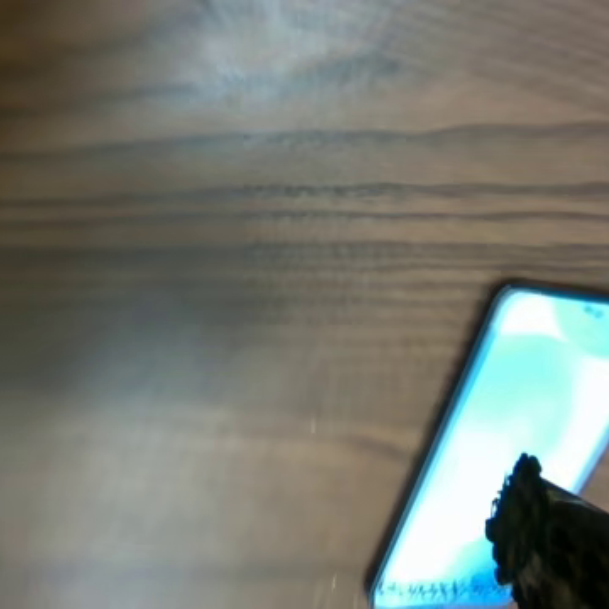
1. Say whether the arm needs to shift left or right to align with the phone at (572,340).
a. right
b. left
a.
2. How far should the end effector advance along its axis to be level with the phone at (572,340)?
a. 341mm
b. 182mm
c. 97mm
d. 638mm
c.
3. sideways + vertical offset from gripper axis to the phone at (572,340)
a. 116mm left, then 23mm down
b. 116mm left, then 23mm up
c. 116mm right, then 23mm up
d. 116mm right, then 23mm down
d.
